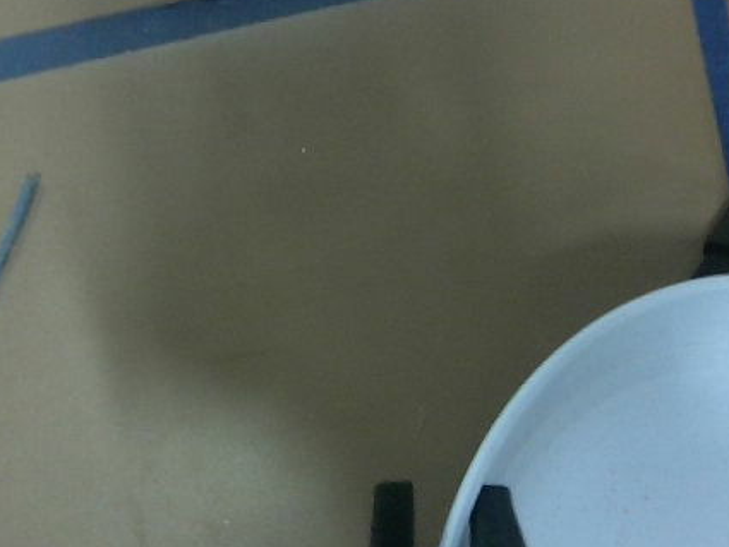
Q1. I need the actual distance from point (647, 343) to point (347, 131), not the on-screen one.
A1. 9 centimetres

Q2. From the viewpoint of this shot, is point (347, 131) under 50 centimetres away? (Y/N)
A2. Y

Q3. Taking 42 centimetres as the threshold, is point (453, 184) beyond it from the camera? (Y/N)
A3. N

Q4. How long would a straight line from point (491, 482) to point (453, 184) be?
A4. 8 centimetres

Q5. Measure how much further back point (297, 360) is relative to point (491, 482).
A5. 4 centimetres

